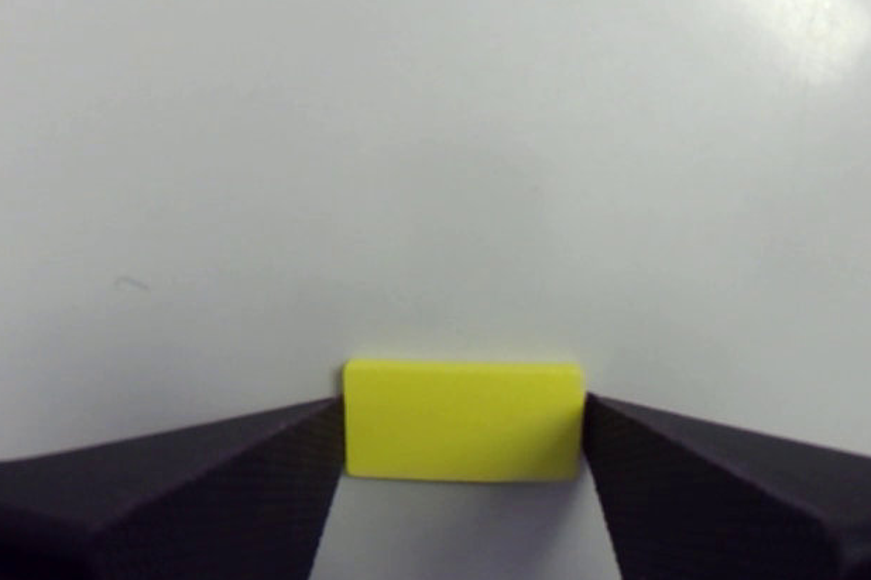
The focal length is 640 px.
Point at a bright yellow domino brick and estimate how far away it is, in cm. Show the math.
Location: (449, 422)
Opposite edges: (345, 419), (581, 424)
Span in pixels = √((581 - 345)² + (424 - 419)²) = 236 px
True span ≈ 4.3 cm
Depth = focal length · true span / span in pixels = 640 · 4.3 / 236 = 11.7 cm
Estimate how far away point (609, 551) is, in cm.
11.4
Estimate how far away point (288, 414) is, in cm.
10.4
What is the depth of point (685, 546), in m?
0.077
